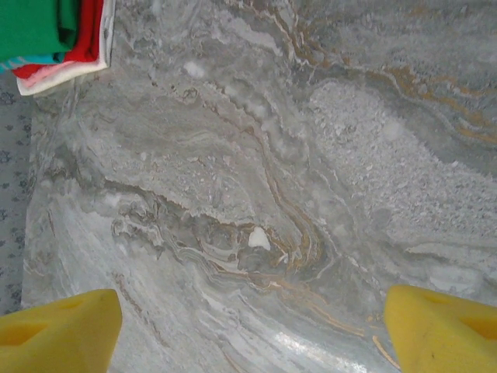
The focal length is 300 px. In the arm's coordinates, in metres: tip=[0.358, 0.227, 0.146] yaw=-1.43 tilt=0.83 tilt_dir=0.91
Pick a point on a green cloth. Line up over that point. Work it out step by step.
Green cloth: pixel (35, 26)
Where the gripper would land: (372, 258)
Offset right in the image ≈ -0.350 m
Offset up in the image ≈ 0.266 m
Image right, in the arm's axes = (cos(yaw), sin(yaw)) = (cos(-1.43), sin(-1.43)) = (0.140, -0.990)
Image up, in the arm's axes = (-sin(yaw), cos(yaw)) = (0.990, 0.140)
Move = offset right × image right + offset up × image up = -0.350 × (0.140, -0.990) + 0.266 × (0.990, 0.140) = (0.214, 0.384) m
Target = tip + move = (0.358, 0.227) + (0.214, 0.384) = (0.572, 0.611) m
Distance to move = √(0.214² + 0.384²) = 0.440 m
Lined up before moving (within 0.02 m)? 0.440 ≥ 0.02, so no
